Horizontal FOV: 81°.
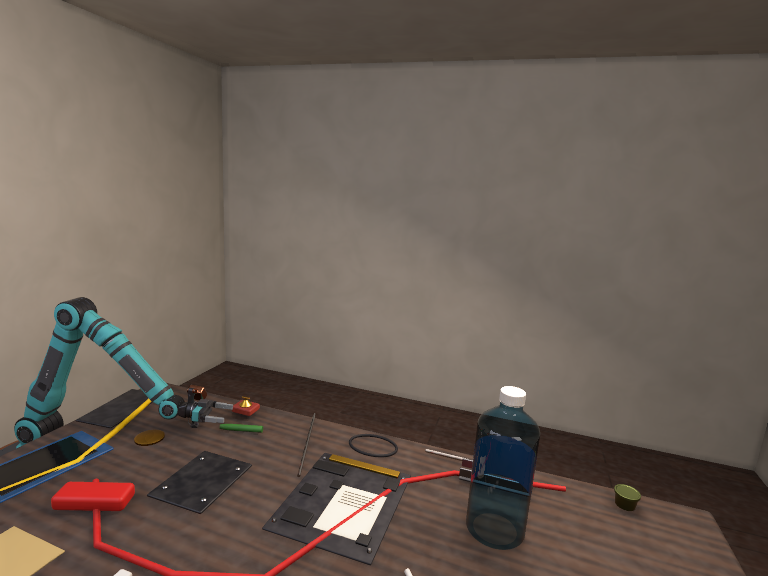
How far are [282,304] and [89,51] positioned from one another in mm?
2279

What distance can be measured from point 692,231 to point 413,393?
238.1cm

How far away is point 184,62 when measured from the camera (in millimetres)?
3456

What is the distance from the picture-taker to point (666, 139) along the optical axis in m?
2.923

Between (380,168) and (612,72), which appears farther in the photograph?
(380,168)

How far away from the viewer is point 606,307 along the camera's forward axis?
3.231 m

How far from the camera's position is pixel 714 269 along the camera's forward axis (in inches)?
117.13

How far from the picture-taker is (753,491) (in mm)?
2895

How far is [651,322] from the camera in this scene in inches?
124.25

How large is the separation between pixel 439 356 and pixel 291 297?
1432 mm

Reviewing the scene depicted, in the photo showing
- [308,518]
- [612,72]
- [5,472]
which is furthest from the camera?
[612,72]

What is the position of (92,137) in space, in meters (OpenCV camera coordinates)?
(-1.848, -0.954, 2.829)

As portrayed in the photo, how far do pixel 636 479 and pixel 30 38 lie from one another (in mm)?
4471

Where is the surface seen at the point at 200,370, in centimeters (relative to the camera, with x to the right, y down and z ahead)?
(-168.2, 75.6, 409.0)

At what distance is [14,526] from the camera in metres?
1.322

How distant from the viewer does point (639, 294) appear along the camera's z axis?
314.7 centimetres

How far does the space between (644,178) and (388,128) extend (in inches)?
73.09

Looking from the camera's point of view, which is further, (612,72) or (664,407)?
(664,407)

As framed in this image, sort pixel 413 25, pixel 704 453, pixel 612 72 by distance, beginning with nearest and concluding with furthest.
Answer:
pixel 413 25, pixel 612 72, pixel 704 453

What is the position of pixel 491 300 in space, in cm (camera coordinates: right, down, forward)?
(84.0, 9.8, 348.6)

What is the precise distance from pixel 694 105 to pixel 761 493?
2.531 metres

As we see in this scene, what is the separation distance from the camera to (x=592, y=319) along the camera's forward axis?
327.7cm

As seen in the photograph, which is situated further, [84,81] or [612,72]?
[612,72]
